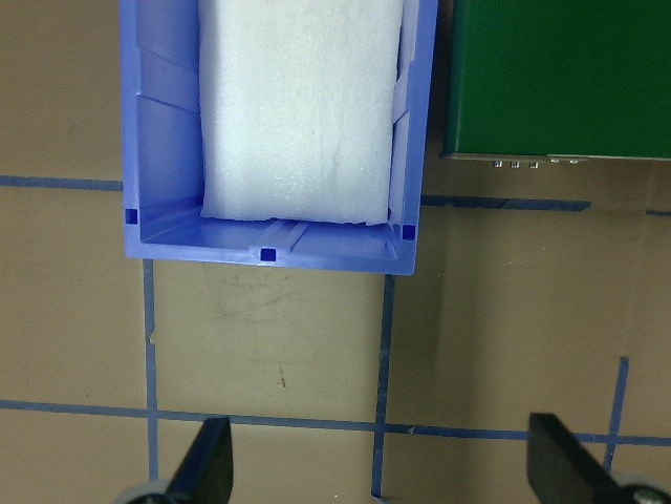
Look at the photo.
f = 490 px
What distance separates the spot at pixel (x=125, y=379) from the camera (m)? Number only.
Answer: 0.507
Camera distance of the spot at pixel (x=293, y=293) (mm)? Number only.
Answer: 484
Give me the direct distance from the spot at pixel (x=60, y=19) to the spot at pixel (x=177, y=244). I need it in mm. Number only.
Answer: 270
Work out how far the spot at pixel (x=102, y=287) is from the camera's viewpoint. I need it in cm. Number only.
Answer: 48.9
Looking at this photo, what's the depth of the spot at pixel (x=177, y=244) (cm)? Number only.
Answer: 34.2
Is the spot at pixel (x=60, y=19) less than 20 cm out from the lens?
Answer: Nope
